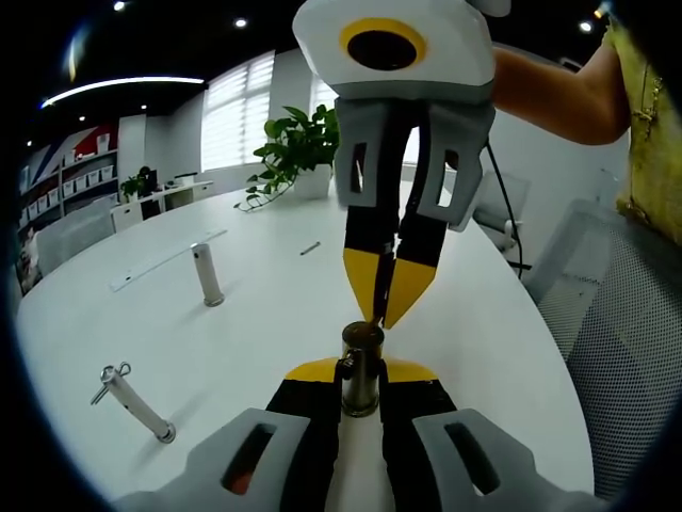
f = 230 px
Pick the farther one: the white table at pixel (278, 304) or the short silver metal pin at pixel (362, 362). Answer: In this photo, of the white table at pixel (278, 304) and the short silver metal pin at pixel (362, 362), the more distant one is the white table.
